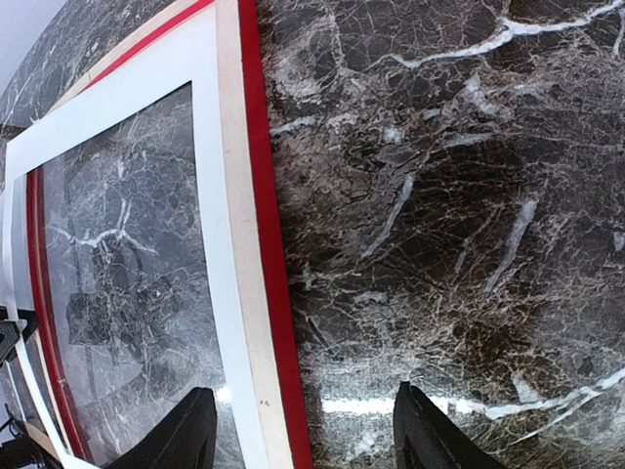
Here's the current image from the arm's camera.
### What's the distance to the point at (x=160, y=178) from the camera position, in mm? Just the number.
203

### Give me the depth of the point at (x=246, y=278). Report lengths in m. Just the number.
0.151

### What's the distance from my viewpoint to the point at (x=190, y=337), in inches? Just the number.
7.6

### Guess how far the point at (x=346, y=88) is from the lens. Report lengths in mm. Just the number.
148

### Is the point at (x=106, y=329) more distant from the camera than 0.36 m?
No.

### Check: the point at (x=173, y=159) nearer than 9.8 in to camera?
Yes.

